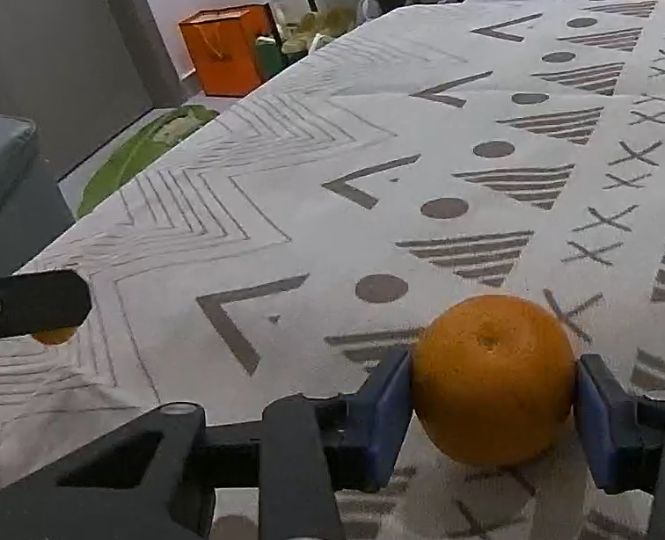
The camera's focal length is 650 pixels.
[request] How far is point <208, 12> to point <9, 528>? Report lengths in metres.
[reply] Somewhere around 2.617 metres.
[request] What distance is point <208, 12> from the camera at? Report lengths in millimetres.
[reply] Point <208, 12> sits about 2427 millimetres away.
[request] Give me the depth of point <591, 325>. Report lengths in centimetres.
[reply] The camera is 17.3 centimetres from point <591, 325>.
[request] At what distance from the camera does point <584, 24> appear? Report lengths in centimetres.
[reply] About 34.5 centimetres.
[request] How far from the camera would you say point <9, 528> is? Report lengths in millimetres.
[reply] That's 63 millimetres.
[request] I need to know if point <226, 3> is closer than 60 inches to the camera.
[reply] no
